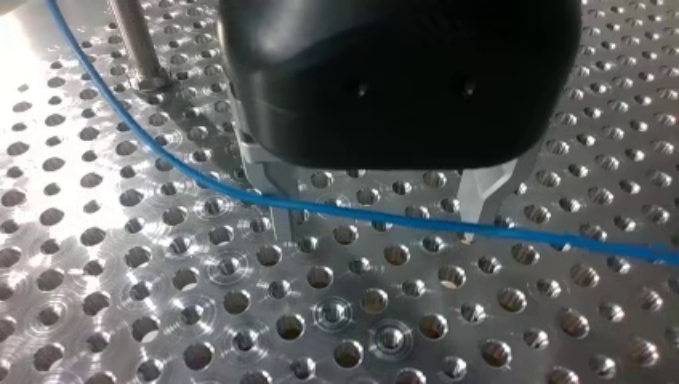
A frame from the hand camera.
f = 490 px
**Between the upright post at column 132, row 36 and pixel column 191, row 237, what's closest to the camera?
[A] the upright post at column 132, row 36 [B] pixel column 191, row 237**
B

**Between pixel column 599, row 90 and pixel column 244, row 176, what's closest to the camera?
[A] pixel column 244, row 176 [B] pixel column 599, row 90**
A

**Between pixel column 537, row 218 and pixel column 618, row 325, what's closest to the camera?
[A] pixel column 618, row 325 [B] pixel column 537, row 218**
A

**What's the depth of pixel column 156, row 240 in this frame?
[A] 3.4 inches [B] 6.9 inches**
B

